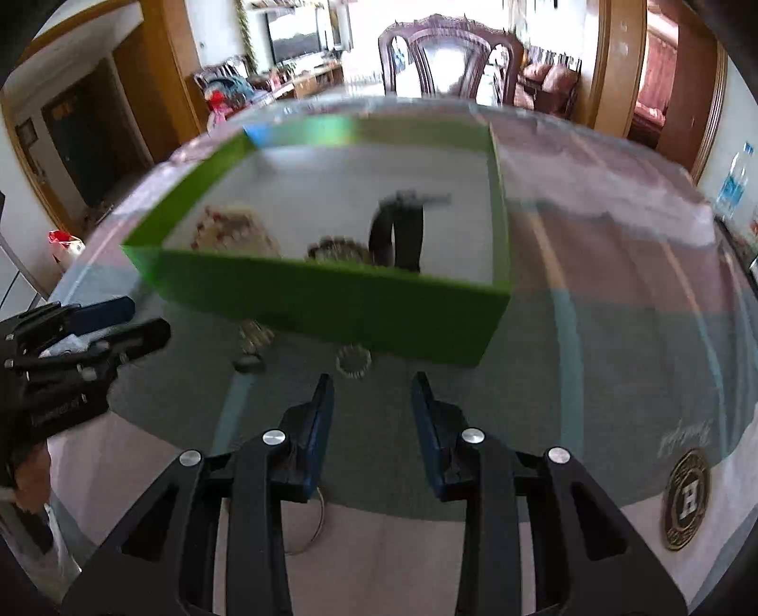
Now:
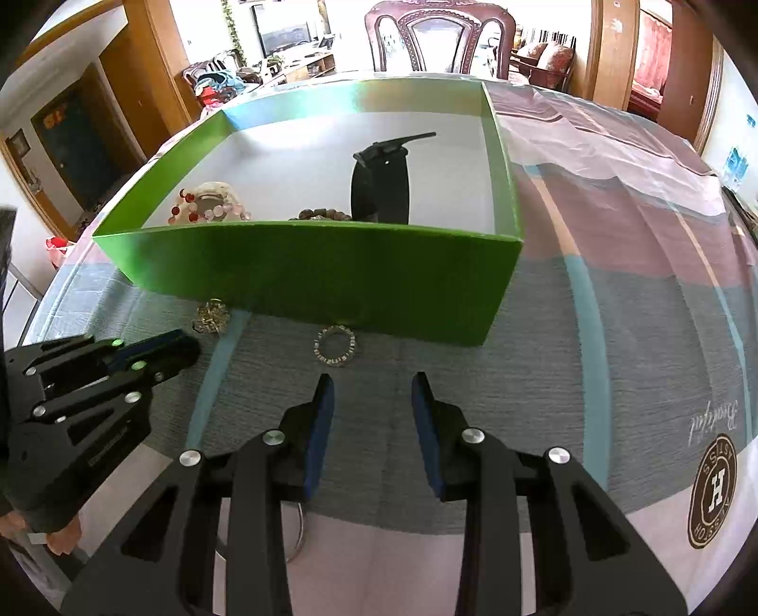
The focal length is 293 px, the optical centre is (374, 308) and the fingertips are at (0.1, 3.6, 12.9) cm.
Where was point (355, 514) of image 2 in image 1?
[366, 504]
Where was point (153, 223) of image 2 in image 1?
[180, 238]
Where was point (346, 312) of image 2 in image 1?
[360, 334]
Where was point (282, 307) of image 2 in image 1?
[302, 326]
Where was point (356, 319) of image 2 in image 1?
[370, 340]
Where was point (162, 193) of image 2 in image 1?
[186, 206]
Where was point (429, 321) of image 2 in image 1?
[434, 346]
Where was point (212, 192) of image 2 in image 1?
[238, 214]
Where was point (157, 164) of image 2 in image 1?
[184, 180]
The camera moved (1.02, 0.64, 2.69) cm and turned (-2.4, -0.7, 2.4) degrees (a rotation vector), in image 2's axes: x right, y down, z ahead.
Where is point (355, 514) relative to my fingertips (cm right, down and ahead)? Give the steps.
Same point in image 1: (366, 504)
Lens distortion: large, but it mostly cancels out here
With the camera's turn undone = (366, 504) rotated by (2.4, 0.7, -2.4) degrees = (377, 487)
Parallax in y = 487 - 514 = -27 px
Pixels from centre = 487 - 308 = 179 px
Depth = (focal length * move down - pixels from centre * move ahead) / parallax = (293 * 0.64 - 179 * 2.69) / (-27) = (187.52 - 481.51) / (-27) = -293.99 / (-27) = 10.9 cm
Right of the camera ≈ -0.9 cm
Down from the camera ≈ 9.4 cm
From the fingertips = (right, down, depth) - fingertips = (-0.9, 9.4, 10.9) - (0.1, 3.6, 12.9) = (-1.0, 5.8, -2.0) cm
Is that point where the fingertips would close? no
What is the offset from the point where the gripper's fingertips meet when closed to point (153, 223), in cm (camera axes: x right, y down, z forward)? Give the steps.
Same point in image 1: (180, 238)
Lens distortion: too large to triangulate
Depth ≈ 19.5 cm
Right of the camera ≈ -19.5 cm
Down from the camera ≈ -7.4 cm
From the fingertips = (right, down, depth) - fingertips = (-19.5, -7.4, 19.5) - (0.1, 3.6, 12.9) = (-19.6, -11.0, 6.6) cm
Is that point where the fingertips would close? no
